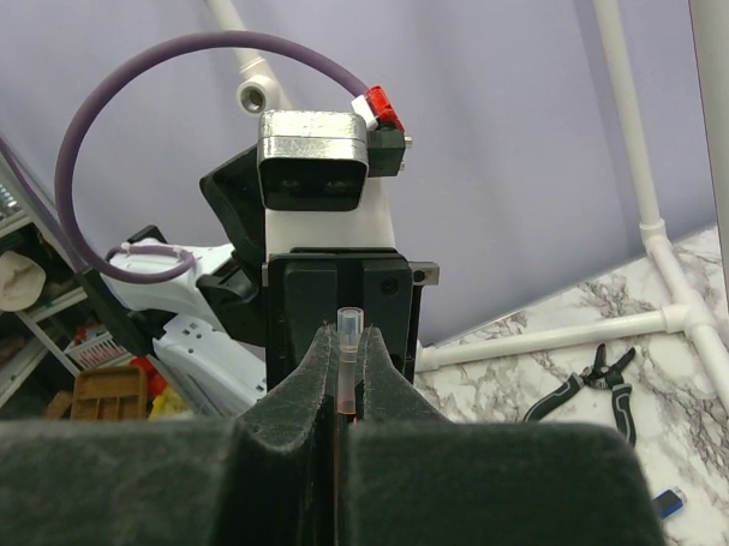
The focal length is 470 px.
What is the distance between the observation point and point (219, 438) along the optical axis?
35 millimetres

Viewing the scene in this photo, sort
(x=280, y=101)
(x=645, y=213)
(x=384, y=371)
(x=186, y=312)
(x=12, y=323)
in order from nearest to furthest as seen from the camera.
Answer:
(x=384, y=371)
(x=186, y=312)
(x=280, y=101)
(x=645, y=213)
(x=12, y=323)

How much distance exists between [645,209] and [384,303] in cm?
63.4

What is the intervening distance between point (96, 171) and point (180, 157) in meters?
0.114

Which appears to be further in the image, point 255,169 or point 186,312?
point 186,312

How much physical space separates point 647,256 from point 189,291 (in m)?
0.643

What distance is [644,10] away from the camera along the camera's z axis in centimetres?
60.5

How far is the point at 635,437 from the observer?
47.5 cm

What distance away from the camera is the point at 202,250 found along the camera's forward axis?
406 millimetres

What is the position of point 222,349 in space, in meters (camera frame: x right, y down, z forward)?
(-0.150, 0.082, 0.501)

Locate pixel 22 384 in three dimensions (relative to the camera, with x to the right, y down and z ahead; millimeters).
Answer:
(-1755, 573, 2419)

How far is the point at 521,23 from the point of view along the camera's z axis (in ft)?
1.972

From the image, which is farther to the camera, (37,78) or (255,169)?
(37,78)

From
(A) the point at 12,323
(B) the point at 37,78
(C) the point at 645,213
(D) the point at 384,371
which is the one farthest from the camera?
(A) the point at 12,323

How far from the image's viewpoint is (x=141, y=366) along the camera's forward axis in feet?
7.397

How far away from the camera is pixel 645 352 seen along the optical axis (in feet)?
1.838

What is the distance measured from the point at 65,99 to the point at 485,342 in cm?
63.7

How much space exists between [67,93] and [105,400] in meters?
1.932

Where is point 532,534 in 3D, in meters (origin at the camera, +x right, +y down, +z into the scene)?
(0.010, 0.016, 0.028)

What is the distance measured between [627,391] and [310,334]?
47.1 centimetres

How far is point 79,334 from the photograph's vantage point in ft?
8.048

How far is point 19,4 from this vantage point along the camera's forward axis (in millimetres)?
548

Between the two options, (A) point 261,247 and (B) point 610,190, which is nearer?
(A) point 261,247
